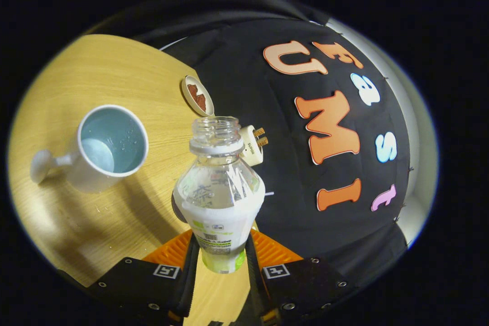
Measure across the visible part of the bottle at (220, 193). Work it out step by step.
Actual size: about 5.5 cm
Opposite edges: (177, 181), (261, 206)
Size in the image = sqrt((261 - 177)^2 + (206 - 181)^2) = 88 px
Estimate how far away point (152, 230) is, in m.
0.21
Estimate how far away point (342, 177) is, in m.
0.57
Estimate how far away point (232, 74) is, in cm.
61.9
